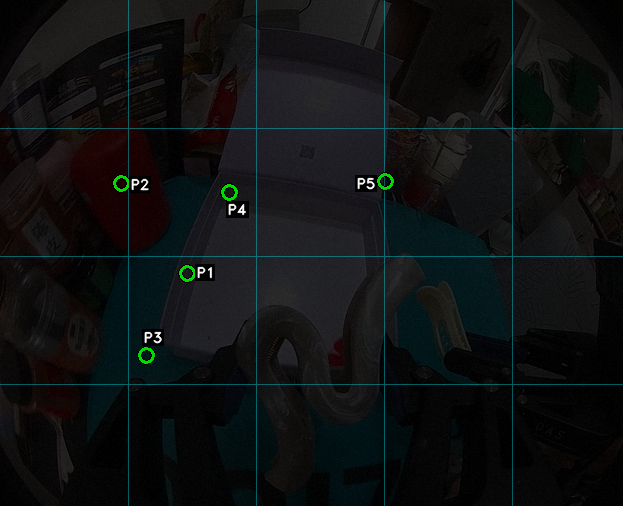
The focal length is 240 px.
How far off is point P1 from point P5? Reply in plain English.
The distance is about 41.6 cm.
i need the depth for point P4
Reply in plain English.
Close to 31.4 cm.
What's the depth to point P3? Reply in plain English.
20.4 cm or so.
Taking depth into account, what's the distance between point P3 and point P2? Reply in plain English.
Straight line: 18.8 cm.
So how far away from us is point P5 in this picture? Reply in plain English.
Around 46.8 cm.
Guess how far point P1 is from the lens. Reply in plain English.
Depth: 23.2 cm.
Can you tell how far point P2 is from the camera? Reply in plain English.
18.2 cm.
